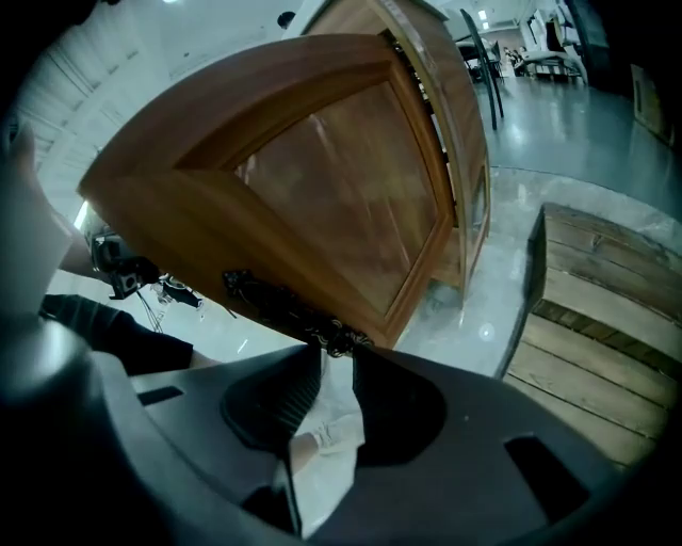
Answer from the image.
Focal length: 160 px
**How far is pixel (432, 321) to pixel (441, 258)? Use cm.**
Around 22.2 centimetres.

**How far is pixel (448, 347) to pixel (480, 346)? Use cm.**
Around 10.1 centimetres.

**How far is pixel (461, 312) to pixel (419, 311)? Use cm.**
Around 15.2 centimetres.

